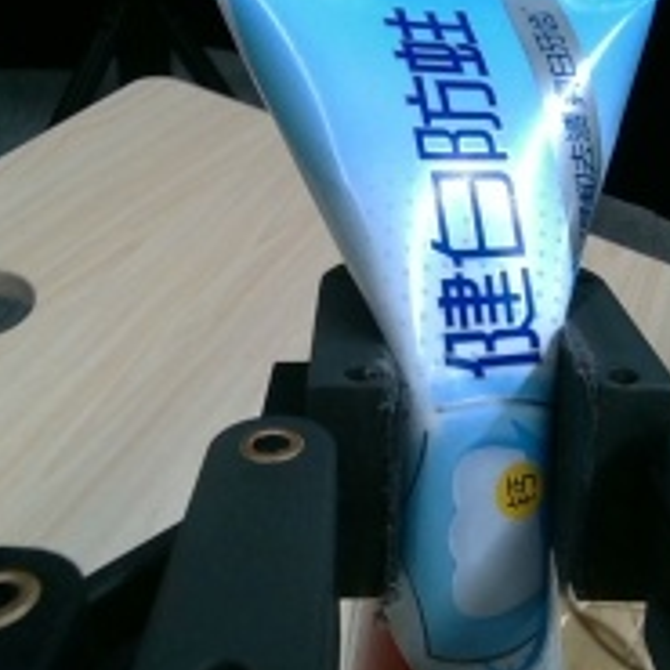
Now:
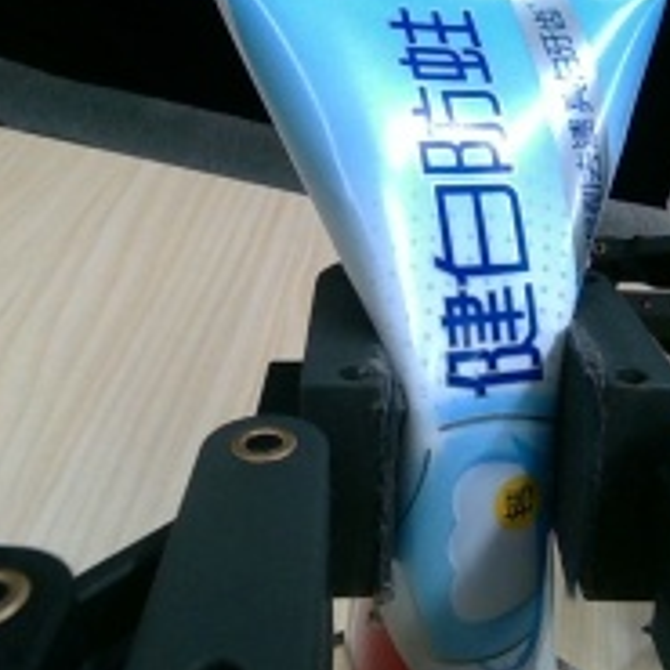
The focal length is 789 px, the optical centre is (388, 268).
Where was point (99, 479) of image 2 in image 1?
hidden
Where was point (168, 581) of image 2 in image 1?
on the gripper
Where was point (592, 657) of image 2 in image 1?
out of view
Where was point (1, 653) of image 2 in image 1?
on the gripper
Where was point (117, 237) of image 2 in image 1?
hidden
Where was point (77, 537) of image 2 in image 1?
hidden
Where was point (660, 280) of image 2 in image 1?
out of view
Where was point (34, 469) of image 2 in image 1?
hidden
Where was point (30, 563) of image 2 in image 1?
on the gripper
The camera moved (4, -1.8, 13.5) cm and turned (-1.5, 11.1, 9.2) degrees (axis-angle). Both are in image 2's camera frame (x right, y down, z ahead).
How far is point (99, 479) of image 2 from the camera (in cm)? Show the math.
In image 1: hidden, so can't triangulate
Estimated depth ≈ 25.3 cm
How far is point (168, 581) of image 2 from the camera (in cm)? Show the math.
In image 1: it moves with the camera, so can't triangulate
Estimated depth ≈ 5.5 cm
